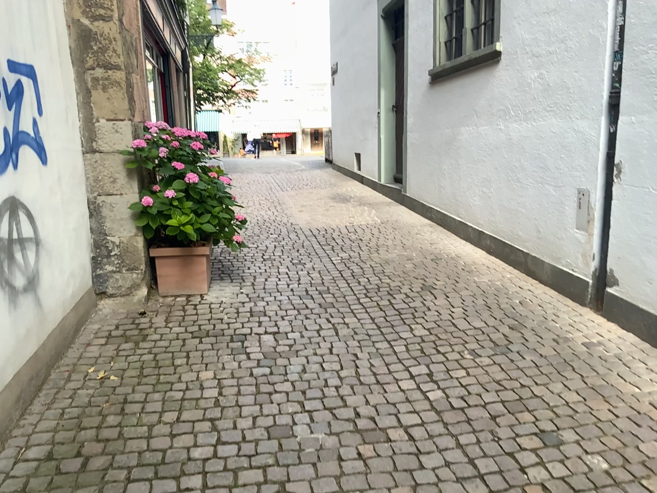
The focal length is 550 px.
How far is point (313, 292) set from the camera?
4.37 m

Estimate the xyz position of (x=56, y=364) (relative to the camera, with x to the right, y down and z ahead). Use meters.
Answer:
(-1.51, 0.67, 3.10)

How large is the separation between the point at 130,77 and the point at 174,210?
0.99 metres

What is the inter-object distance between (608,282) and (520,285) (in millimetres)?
857

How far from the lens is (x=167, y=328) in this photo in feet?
12.0

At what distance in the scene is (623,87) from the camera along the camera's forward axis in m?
3.33

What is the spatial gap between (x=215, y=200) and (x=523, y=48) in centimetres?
281

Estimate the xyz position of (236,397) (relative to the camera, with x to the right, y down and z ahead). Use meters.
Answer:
(-0.44, 0.77, 2.79)

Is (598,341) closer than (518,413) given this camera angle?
No

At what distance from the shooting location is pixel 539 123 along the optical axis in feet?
14.1

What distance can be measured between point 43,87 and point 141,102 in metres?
0.97

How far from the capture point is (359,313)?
3.93 metres

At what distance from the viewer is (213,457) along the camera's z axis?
2301 mm

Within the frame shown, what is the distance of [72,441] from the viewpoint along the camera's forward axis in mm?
2396

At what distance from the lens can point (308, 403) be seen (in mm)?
2746

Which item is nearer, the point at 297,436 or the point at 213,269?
the point at 297,436

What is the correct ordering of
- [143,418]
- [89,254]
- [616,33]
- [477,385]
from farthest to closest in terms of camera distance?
[89,254] > [616,33] > [477,385] > [143,418]

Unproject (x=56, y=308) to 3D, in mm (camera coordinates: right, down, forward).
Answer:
(-1531, 352, 3141)

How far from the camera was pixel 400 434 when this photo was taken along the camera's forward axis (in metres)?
2.48

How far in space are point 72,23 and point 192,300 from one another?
2.08 meters

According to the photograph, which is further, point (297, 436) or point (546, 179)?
point (546, 179)

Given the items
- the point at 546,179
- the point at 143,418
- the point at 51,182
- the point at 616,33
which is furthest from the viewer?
the point at 546,179

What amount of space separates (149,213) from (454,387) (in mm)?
2451
